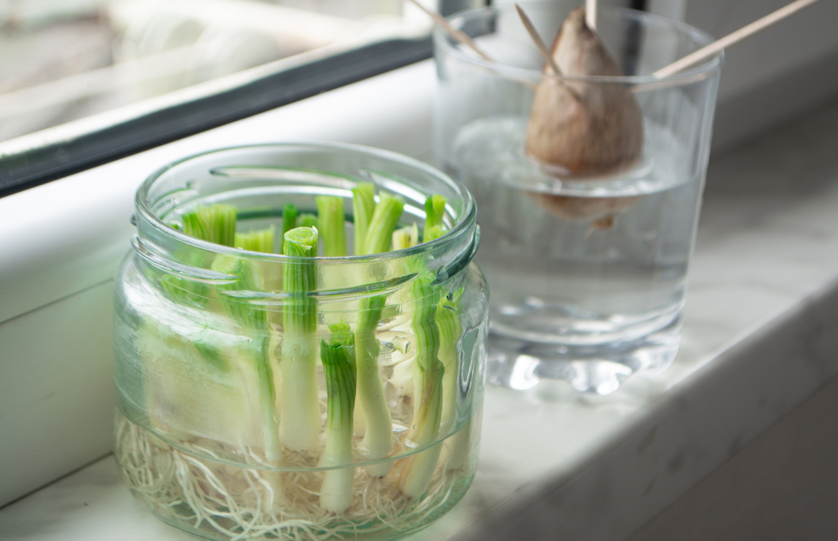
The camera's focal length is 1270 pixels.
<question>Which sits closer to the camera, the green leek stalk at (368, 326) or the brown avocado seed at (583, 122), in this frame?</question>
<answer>green leek stalk</answer>
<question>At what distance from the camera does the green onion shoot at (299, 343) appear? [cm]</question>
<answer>28.2</answer>
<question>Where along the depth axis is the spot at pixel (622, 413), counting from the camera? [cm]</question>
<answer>35.1</answer>
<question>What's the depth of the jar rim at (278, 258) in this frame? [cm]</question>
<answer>27.5</answer>
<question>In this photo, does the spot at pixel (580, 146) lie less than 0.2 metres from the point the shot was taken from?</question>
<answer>No</answer>
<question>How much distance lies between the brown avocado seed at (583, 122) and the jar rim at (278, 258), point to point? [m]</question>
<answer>0.106</answer>
